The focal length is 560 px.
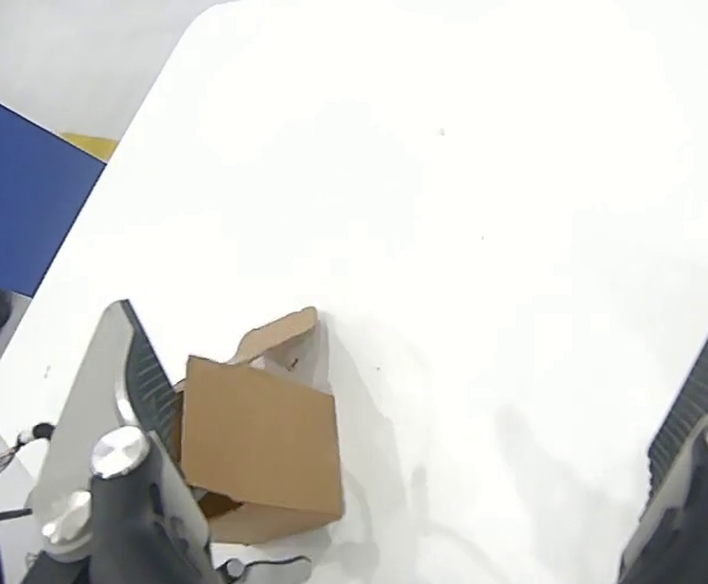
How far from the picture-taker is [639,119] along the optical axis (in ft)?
1.053

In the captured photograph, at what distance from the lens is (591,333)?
29.4cm

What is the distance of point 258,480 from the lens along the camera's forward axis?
30.7 centimetres

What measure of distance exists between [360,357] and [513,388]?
0.364ft

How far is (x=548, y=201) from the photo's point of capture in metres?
0.339

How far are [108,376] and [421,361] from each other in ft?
0.889

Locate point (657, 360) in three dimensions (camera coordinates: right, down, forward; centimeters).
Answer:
(15.5, 3.4, 26.8)

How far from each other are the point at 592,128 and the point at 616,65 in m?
0.048

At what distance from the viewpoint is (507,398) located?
12.17 inches

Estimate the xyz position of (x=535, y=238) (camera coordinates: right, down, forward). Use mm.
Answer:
(115, -33, 335)

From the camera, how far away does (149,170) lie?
67.7 cm

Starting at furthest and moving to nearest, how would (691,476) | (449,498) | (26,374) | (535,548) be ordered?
(26,374), (449,498), (535,548), (691,476)

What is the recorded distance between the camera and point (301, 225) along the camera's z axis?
47.0cm

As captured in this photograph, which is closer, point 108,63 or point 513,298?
point 513,298

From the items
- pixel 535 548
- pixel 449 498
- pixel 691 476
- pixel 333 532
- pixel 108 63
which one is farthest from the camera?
pixel 108 63

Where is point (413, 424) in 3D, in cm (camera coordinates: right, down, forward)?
(4.0, 8.0, 33.8)

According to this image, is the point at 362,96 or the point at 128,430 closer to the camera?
the point at 128,430

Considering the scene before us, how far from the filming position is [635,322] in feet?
0.923

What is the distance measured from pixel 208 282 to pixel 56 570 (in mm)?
447

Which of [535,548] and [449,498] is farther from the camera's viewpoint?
[449,498]

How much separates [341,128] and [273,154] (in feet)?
0.262

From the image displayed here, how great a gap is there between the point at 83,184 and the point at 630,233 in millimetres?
1555

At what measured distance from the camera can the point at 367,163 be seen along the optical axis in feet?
1.478
